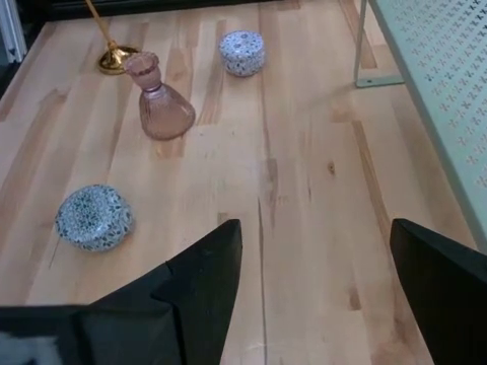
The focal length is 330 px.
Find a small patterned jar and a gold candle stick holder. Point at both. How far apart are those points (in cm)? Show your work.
Small patterned jar: pixel (240, 44), depth: about 44.3 cm
Gold candle stick holder: pixel (117, 54), depth: about 49.3 cm
Offset across the image: about 19.5 cm
Depth offset = 49.3 - 44.3 = 5.0 cm
Straight-line distance = sqrt(offset across the image^2 + depth offset^2) = sqrt(19.5^2 + 5.0^2) = 20.1 cm
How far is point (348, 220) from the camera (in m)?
0.338
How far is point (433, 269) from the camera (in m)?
0.080
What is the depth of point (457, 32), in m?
0.281
